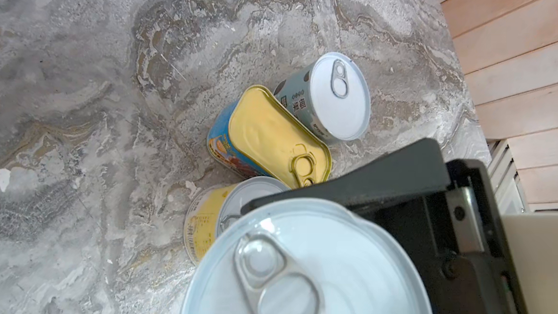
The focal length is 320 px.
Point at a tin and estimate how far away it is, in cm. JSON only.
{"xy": [325, 95], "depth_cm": 27.9}
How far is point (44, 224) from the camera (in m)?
0.207
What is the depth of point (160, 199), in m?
0.250
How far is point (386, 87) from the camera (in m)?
0.434
